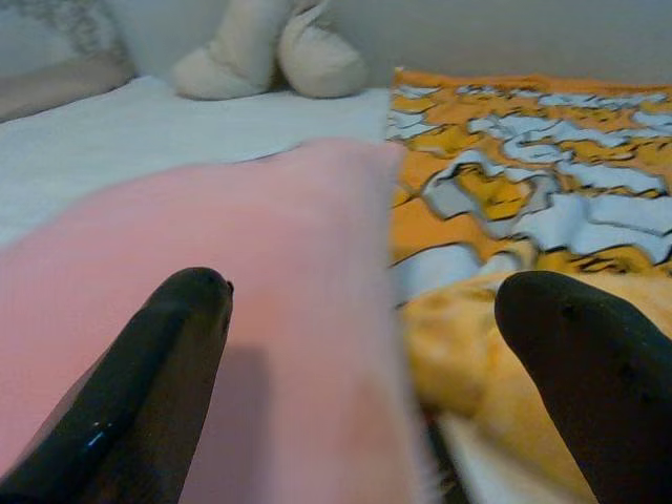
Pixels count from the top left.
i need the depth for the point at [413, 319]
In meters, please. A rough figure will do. Close to 0.27 meters.
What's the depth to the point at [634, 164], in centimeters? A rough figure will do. Somewhere near 58 centimeters.
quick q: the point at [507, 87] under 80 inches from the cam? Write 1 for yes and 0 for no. 1
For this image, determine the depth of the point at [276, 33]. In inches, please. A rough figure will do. Looks like 38 inches.
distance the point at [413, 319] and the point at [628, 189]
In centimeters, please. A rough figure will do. It comes to 40 centimeters.
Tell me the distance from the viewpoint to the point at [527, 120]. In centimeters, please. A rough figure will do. It's about 77 centimeters away.
